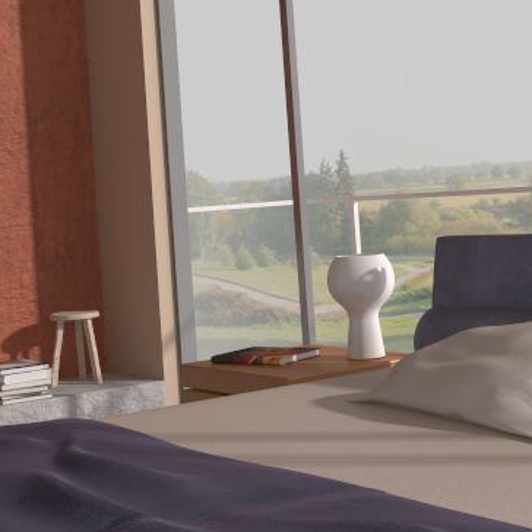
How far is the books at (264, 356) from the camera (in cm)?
442.5
